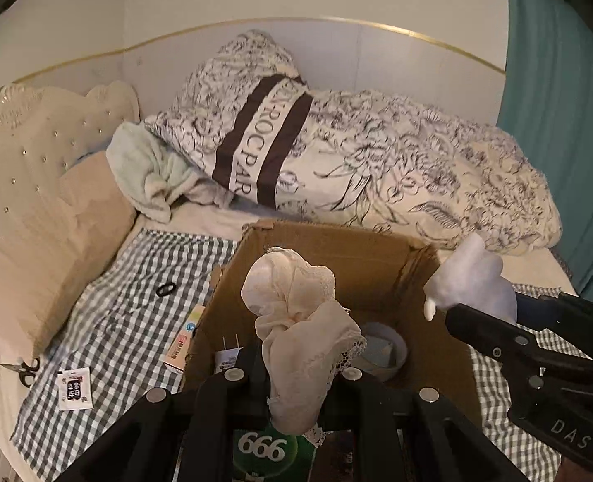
Which has more distance from the camera: the spot at pixel x=341, y=237 or the spot at pixel x=211, y=164? Use a full sentence. Answer: For the spot at pixel x=211, y=164 versus the spot at pixel x=341, y=237, the deeper object is the spot at pixel x=211, y=164.
Can you tell me which is farther away, the spot at pixel x=214, y=384 or the spot at pixel x=186, y=139? Use a full sentence. Answer: Between the spot at pixel x=214, y=384 and the spot at pixel x=186, y=139, the more distant from the lens is the spot at pixel x=186, y=139.
How far back from the lens is the spot at pixel x=323, y=190, in inches? Use a full sentence. Answer: The camera sees the spot at pixel x=323, y=190 at a depth of 17.8 in.
More than 20 in between the camera and the spot at pixel x=152, y=107? Return a boolean. Answer: true
What's the range from the camera to the spot at pixel x=275, y=156, in inches? Use a full sentence. Answer: Looking through the camera, the spot at pixel x=275, y=156 is about 17.7 in away.
